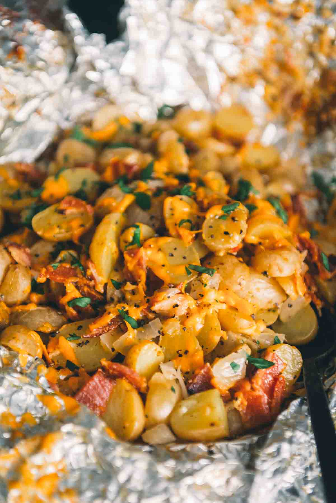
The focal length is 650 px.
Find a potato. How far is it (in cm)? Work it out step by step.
Pixel: (107, 244)
Edges: (102, 282), (114, 213)
Span in the image = √((114 − 102)² + (282 − 213)²) = 70 px
True span ≈ 4.0 cm
Depth = focal length × true span / span in the image = 650 × 4.0 / 70 = 37.1 cm
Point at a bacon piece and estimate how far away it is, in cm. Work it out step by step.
Pixel: (261, 394)
Edges: (245, 426), (278, 356)
Span in the image = √((278 − 245)² + (426 − 356)²) = 77 px
True span ≈ 4.0 cm
Depth = focal length × true span / span in the image = 650 × 4.0 / 77 = 33.8 cm
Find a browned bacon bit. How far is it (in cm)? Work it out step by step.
Pixel: (124, 373)
Edges: (100, 361), (146, 386)
Span in the image = √((146 − 100)² + (386 − 361)²) = 52 px
True span ≈ 2.7 cm
Depth = focal length × true span / span in the image = 650 × 2.7 / 52 = 33.8 cm
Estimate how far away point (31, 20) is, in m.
0.465
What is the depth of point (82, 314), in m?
0.376
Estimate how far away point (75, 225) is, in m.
0.396
